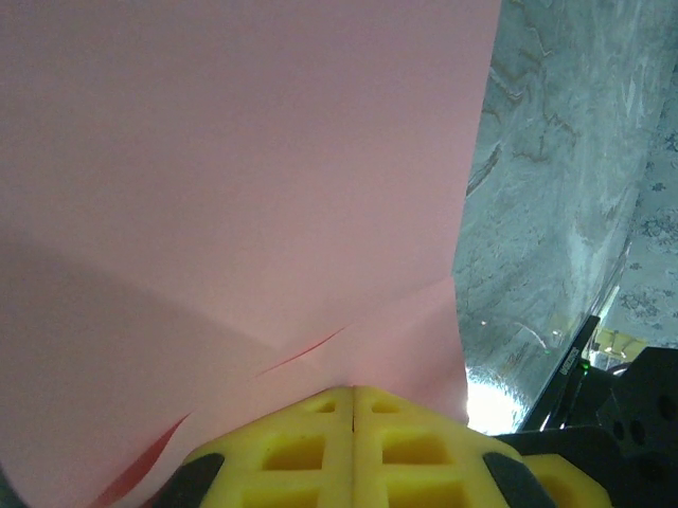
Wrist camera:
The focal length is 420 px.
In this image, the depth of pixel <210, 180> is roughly 0.055 metres.
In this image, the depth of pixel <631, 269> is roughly 0.600 metres.
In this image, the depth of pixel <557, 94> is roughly 0.159 metres.
